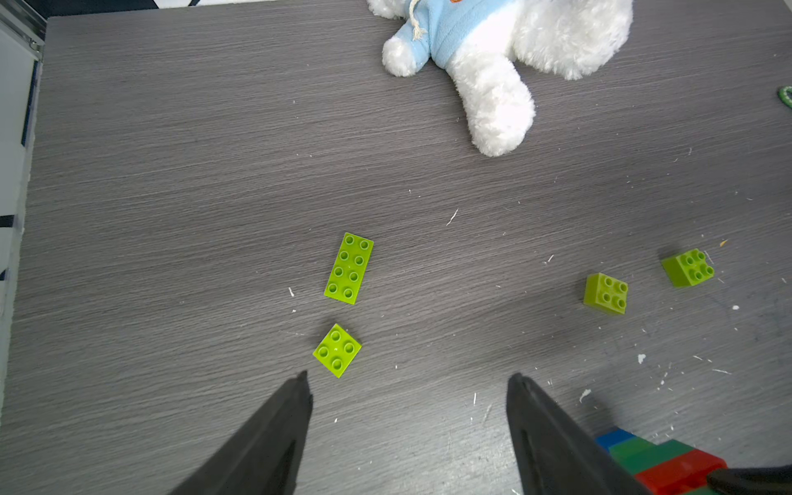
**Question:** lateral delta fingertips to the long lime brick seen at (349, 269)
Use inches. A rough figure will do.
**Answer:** From here, 2 inches to the left.

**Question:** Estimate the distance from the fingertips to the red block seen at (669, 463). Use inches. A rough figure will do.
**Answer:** It's 10 inches.

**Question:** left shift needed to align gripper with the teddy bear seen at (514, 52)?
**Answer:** nope

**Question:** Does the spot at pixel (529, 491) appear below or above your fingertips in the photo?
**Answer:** The spot at pixel (529, 491) appears below the fingertips in the photo.

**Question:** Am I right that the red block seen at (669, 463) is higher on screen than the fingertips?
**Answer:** Nope.

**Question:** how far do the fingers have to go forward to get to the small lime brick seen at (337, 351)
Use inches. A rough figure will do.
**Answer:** 5 inches.

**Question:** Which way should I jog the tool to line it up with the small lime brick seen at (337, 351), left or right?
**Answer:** I'd say left.

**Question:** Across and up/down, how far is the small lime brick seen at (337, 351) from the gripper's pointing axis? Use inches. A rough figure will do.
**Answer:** Shift 2 inches to the left and 4 inches down.

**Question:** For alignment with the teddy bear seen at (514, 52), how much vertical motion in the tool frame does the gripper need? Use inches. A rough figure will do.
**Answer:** I'd say 5 inches up.

